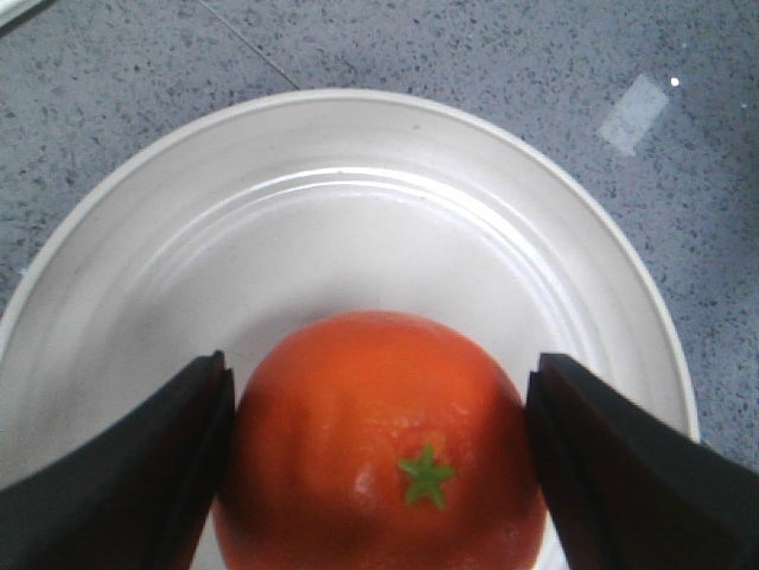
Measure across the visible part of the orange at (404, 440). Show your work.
Real span ≈ 5.6 cm
Edges: (233, 440), (525, 440)
Apparent span = 525 − 233 = 292 px
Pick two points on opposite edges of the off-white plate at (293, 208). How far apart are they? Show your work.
Real span ≈ 18.2 cm
Edges: (13, 297), (635, 254)
Apparent span = √((635 − 13)² + (297 − 254)²) = 623 px
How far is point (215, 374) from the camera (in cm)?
10.9
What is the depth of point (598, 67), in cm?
24.3
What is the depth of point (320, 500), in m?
0.096
